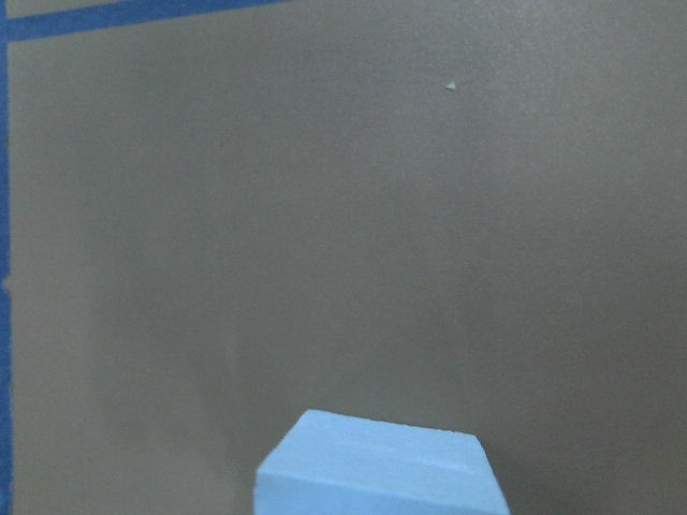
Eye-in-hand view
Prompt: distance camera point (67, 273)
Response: 19.6 cm

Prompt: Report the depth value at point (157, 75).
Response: 19.4 cm

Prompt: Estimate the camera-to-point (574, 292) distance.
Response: 16.9 cm

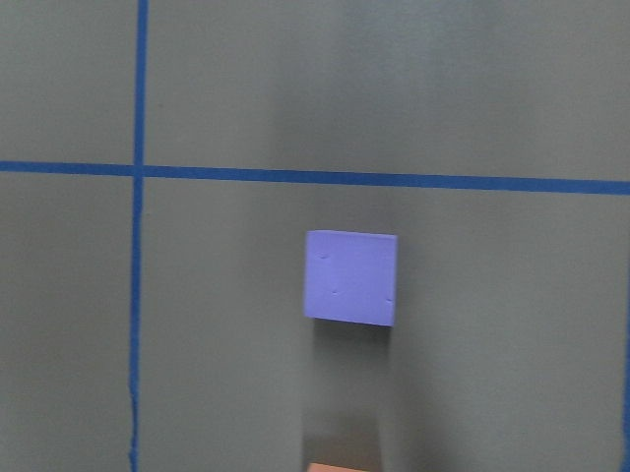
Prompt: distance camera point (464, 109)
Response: 35.1 cm

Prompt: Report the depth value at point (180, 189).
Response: 40.0 cm

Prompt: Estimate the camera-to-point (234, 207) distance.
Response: 39.0 cm

